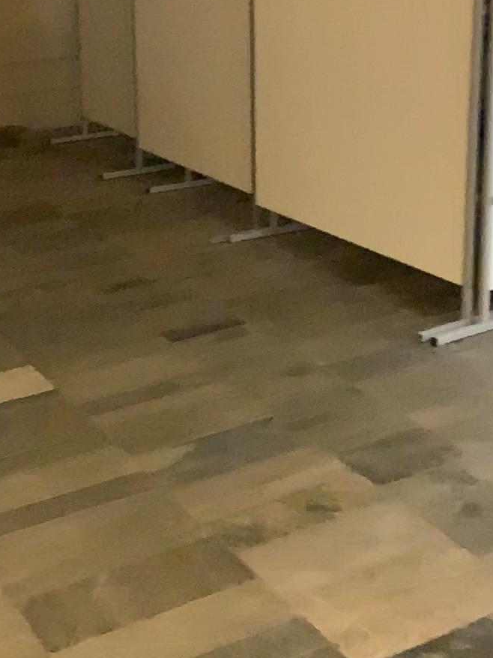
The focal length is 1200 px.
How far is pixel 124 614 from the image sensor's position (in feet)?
8.40

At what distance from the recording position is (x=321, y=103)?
4.39m

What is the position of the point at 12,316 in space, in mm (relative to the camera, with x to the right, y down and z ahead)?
(-795, -40, 4062)

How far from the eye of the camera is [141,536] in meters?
2.84

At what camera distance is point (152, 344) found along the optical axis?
3.85m

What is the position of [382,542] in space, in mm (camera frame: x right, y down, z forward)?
(308, 477, 2809)

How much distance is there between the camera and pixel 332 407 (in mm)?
3448

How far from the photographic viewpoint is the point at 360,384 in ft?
11.7

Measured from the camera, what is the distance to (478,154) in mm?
3751

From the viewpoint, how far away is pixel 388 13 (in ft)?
12.9

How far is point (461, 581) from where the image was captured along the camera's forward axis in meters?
2.67
